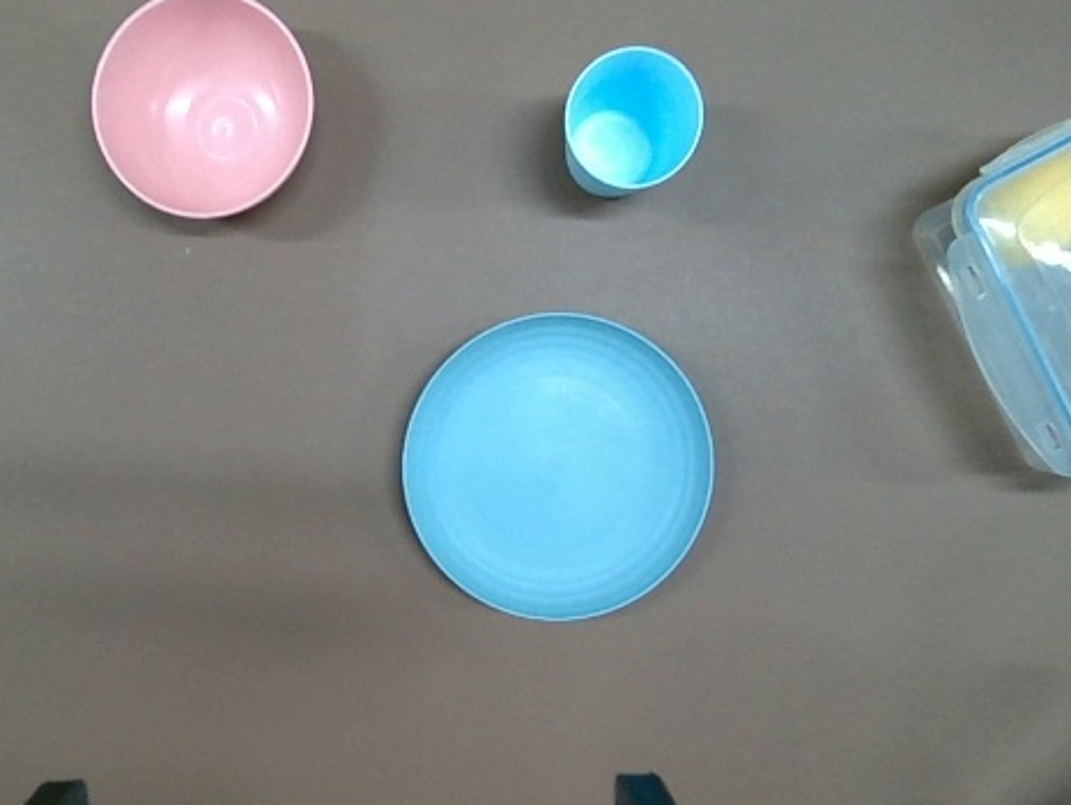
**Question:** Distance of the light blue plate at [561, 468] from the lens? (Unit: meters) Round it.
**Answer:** 0.59 m

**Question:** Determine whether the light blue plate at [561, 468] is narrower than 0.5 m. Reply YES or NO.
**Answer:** YES

